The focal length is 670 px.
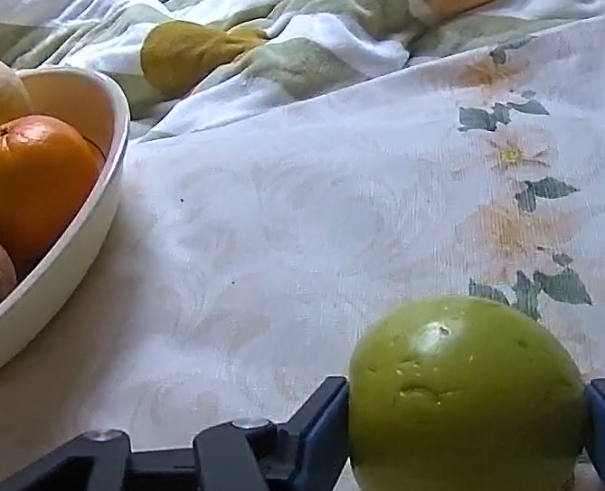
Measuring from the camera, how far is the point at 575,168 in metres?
0.223

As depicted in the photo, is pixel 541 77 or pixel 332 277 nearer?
pixel 332 277

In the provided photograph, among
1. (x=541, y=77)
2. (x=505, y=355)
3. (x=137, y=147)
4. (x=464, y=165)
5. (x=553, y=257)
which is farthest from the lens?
(x=137, y=147)

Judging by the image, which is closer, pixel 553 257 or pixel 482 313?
pixel 482 313

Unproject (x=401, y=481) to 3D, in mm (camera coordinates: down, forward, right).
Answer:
(43, 118, 17)

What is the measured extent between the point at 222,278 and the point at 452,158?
94mm

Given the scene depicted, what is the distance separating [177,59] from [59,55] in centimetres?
26.8

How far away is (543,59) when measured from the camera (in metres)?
0.271

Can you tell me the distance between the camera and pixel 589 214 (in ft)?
0.675

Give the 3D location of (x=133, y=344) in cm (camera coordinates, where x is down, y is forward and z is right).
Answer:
(3.3, 22.0, -5.7)

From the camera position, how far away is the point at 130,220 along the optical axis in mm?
267

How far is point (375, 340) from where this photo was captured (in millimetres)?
130

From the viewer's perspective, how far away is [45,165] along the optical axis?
9.13 inches

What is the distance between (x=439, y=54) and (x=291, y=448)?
616mm

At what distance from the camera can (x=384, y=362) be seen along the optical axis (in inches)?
4.83

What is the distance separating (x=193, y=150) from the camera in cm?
29.2

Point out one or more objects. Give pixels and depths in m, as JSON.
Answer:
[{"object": "cream bowl", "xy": [80, 238], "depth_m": 0.223}, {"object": "floral tablecloth", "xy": [365, 220], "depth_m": 0.232}, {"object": "green apple", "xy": [467, 411], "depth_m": 0.112}]

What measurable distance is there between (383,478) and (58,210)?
16.4 centimetres
